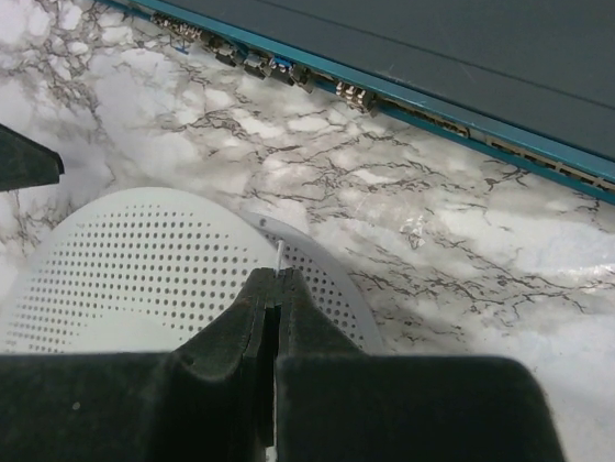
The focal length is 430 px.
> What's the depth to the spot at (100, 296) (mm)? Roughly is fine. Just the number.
192
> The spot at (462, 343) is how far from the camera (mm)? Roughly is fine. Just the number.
191
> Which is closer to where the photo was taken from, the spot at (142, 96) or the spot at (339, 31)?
spot at (339, 31)
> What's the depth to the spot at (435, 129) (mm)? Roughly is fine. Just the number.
203
